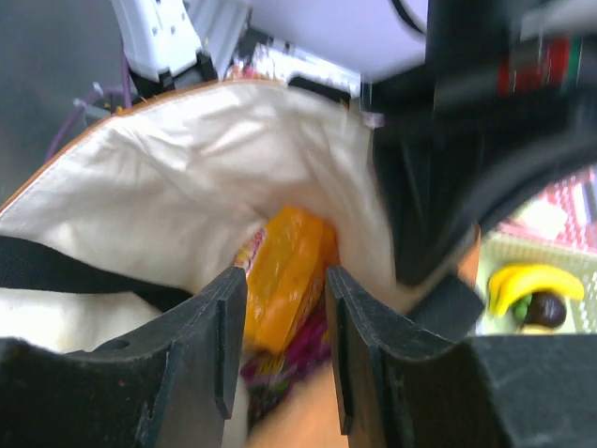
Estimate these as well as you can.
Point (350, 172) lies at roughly 21 centimeters from the camera.
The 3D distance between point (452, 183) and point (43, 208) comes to 24 centimeters.
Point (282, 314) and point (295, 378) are 6 centimeters apart.
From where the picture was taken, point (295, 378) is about 34 centimeters away.
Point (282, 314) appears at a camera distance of 34 centimeters.
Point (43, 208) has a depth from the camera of 23 centimeters.
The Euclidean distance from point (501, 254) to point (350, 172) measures 48 centimeters.
